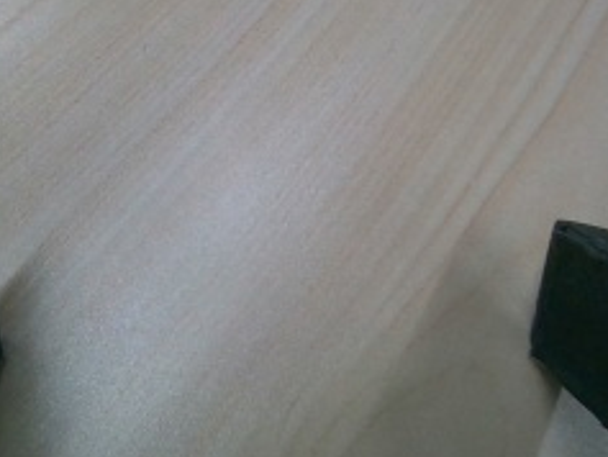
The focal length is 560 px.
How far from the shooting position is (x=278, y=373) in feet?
0.325

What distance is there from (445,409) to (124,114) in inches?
3.34

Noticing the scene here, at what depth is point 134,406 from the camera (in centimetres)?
9.2

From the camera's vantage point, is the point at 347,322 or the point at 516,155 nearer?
the point at 347,322

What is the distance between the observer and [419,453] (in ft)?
0.320

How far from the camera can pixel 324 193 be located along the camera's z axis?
11.5cm

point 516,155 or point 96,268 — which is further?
point 516,155

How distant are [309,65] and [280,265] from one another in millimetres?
50

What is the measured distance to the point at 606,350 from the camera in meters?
0.081

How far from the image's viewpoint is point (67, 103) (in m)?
0.115

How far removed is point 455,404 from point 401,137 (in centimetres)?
5.5

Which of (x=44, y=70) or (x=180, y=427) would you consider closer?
(x=180, y=427)

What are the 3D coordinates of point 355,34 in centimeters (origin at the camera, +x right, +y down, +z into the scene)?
(1.2, -4.6, 13.5)

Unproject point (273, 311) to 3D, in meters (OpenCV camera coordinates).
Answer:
(-0.006, 0.015, 0.103)

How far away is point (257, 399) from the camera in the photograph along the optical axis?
97mm

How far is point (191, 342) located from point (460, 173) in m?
0.065

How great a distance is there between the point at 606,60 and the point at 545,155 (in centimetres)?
3.4

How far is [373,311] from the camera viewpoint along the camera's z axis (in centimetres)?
10.7

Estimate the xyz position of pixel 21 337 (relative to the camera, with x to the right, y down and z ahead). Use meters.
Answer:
(-0.051, 0.020, 0.094)

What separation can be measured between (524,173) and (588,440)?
51 mm

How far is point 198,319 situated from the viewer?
101 mm
